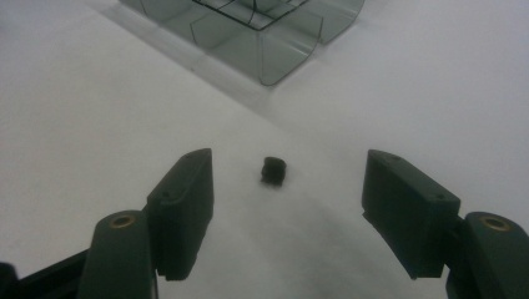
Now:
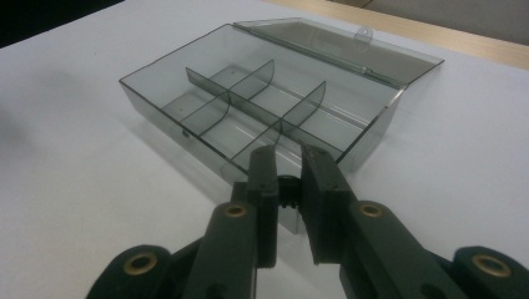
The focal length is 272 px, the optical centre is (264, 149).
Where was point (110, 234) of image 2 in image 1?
[79, 92]
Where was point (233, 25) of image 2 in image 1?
out of view
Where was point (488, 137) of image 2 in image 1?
[457, 23]
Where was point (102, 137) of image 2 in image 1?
[70, 18]
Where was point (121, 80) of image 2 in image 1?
out of view
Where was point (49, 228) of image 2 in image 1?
[14, 87]
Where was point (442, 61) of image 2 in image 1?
out of view
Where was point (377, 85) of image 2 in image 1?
out of view
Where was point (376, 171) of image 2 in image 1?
[346, 46]
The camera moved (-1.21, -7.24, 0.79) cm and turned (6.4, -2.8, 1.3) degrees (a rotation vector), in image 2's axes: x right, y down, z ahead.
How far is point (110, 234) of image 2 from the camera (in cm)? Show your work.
Match in image 1: (79, 92)
Lens distortion: small
Without the rotation = (79, 92) rotated by (-6.4, 2.8, -1.3) degrees = (100, 128)
Parallax in y = 128 - 234 = -106 px
Pixels from centre = 128 - 149 = -21 px
Depth = (focal length × move down - pixels from centre × move ahead) / parallax = (272 × (-7.24) - (-21) × 0.79) / (-106) = (-1969.28 - (-16.59)) / (-106) = -1952.69 / (-106) = 18.4 cm
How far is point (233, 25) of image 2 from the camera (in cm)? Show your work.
Match in image 1: out of view, so can't triangulate
Depth ≈ 27.7 cm
